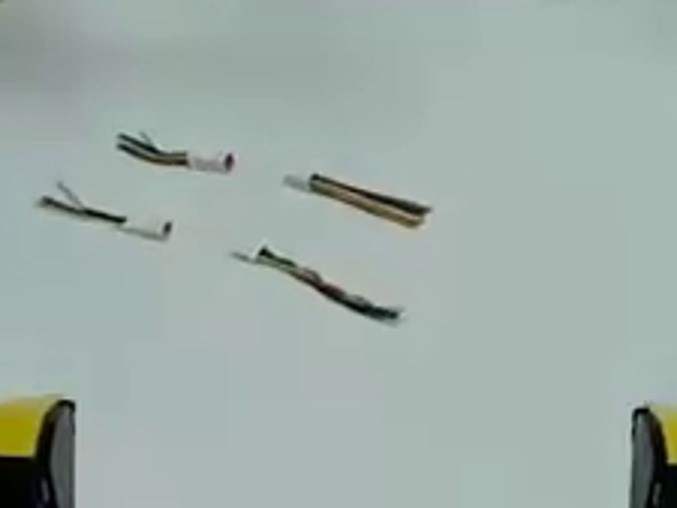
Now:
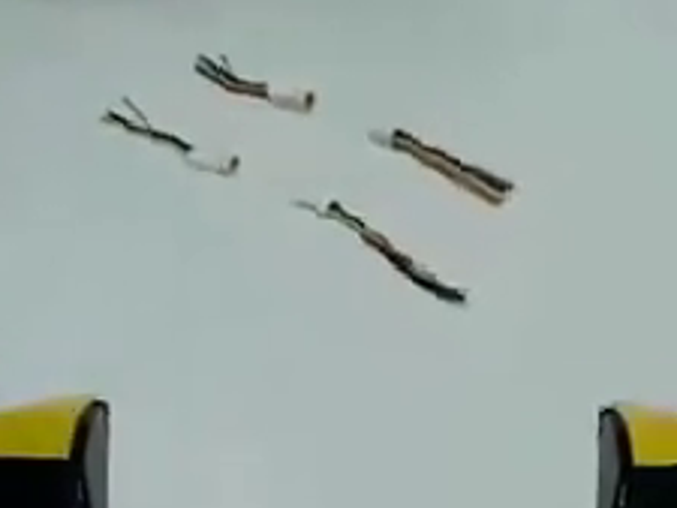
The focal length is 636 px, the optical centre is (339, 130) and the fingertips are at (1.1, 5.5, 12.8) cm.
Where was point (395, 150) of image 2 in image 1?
[313, 192]
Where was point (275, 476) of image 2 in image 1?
[241, 504]
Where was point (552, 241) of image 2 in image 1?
[473, 254]
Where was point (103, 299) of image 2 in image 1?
[58, 368]
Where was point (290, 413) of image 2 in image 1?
[247, 445]
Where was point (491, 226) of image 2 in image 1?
[414, 248]
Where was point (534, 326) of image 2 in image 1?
[466, 334]
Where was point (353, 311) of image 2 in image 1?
[291, 346]
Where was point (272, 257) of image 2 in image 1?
[210, 307]
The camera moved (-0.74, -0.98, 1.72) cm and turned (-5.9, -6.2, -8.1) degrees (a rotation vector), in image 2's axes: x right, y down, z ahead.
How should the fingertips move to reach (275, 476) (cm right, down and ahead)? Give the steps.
In image 1: (241, 504)
Lens distortion: too large to triangulate
Depth ≈ 19.1 cm
Right of the camera ≈ -2.2 cm
Down from the camera ≈ 11.7 cm
From the fingertips = (right, down, depth) − fingertips = (-2.2, 11.7, 19.1) − (1.1, 5.5, 12.8) = (-3.3, 6.2, 6.3) cm
Between the fingers? no
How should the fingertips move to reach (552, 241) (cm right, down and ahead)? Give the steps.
In image 1: (473, 254)
Lens distortion: small
Without the rotation = (473, 254) rotated by (5.9, 6.2, 8.1) degrees = (529, 212)
Shift in y = 212 − 241 = -29 px
Pixels from centre = 212 − 130 = 82 px
Depth = (focal length × move down − pixels from centre × move ahead) ÷ shift = (636 × (-0.98) − 82 × 1.72) ÷ (-29) = (-623.28 − 141.04) ÷ (-29) = -764.32 ÷ (-29) = 26.4 cm
Right of the camera ≈ 9.2 cm
Down from the camera ≈ 4.8 cm
From the fingertips = (right, down, depth) − fingertips = (9.2, 4.8, 26.4) − (1.1, 5.5, 12.8) = (8.1, -0.7, 13.6) cm
Between the fingers? no
